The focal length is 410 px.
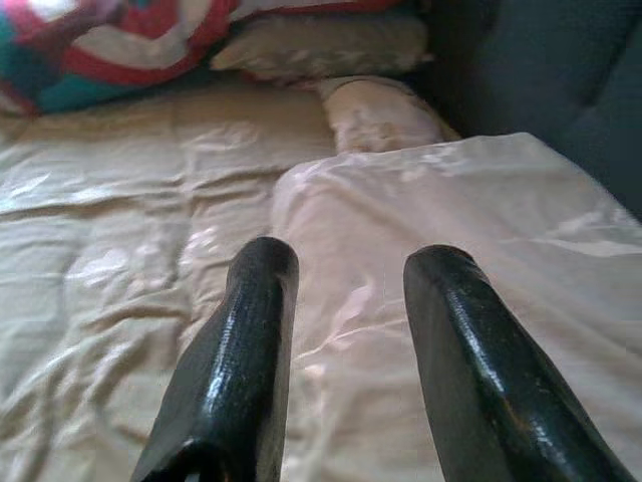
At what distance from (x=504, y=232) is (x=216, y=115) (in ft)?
1.961

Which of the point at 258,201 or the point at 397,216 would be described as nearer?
the point at 397,216

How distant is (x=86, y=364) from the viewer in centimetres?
41.9

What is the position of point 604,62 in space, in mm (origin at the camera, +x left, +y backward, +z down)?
(-316, -452, -200)

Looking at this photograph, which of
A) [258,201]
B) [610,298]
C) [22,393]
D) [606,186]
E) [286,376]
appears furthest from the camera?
[258,201]

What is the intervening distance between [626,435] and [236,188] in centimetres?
55.2

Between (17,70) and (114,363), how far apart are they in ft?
1.931

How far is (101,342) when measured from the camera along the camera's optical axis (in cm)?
43.9

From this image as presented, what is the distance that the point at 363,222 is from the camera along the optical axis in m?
0.413

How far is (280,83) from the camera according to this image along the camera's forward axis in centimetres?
84.4

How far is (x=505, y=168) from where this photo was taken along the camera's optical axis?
47.9 cm

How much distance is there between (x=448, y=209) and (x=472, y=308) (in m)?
0.360

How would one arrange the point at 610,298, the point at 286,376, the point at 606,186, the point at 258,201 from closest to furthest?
the point at 286,376
the point at 610,298
the point at 606,186
the point at 258,201

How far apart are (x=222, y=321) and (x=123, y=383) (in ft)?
1.351

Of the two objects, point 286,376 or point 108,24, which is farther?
point 108,24

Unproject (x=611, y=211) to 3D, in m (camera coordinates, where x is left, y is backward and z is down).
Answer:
(-0.300, -0.418, -0.030)

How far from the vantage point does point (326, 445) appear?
0.266 m

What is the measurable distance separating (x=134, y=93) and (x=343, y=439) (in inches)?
31.72

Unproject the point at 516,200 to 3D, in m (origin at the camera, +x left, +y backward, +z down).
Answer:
(-0.209, -0.439, -0.043)

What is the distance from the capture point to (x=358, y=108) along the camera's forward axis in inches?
28.71

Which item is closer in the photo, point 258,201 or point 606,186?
point 606,186

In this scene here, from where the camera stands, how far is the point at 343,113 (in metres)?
0.733

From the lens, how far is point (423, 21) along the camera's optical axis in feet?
2.707
